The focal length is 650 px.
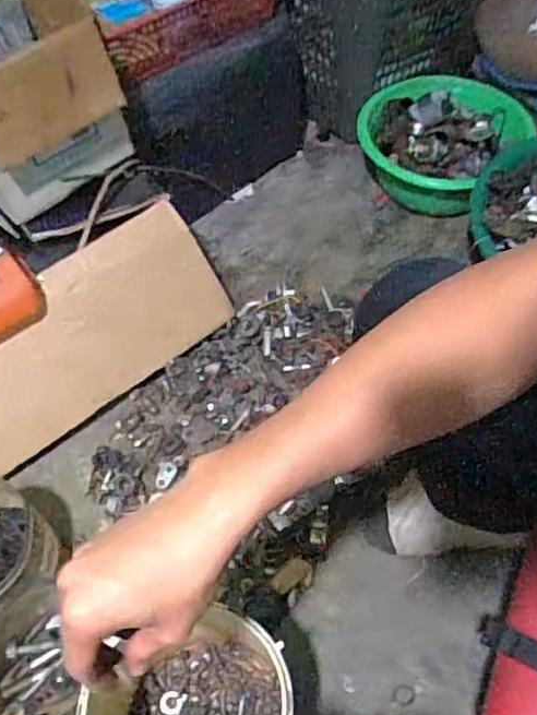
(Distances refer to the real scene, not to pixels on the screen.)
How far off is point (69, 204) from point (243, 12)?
35.6 cm

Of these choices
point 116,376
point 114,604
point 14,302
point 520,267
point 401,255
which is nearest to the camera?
point 114,604

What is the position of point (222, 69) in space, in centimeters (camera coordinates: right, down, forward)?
(-6.6, -41.8, 102.6)

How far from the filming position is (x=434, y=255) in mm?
1062

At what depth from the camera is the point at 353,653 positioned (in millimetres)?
713

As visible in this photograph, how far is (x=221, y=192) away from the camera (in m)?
1.134

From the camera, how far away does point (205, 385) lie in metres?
0.916

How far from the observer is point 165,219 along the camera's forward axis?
88.4cm

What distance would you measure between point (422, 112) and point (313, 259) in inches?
10.84

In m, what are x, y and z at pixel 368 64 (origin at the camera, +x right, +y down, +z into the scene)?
(0.164, -0.466, 1.114)

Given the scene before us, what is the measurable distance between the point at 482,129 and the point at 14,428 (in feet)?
2.714

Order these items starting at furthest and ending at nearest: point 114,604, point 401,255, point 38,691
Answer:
point 401,255 → point 38,691 → point 114,604

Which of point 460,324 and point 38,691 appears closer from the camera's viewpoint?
point 460,324

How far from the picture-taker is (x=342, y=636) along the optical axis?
72.5 cm

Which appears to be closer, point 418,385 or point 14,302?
point 418,385

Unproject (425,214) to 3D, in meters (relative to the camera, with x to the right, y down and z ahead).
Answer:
(0.251, -0.223, 1.062)

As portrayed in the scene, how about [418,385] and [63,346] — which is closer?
[418,385]

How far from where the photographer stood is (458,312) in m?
0.363

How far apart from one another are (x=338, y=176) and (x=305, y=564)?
67.1 cm

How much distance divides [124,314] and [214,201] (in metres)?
0.331

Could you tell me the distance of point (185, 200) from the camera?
1.123 meters

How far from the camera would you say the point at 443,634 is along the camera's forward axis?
0.716 m

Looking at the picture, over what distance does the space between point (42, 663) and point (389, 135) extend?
33.76 inches
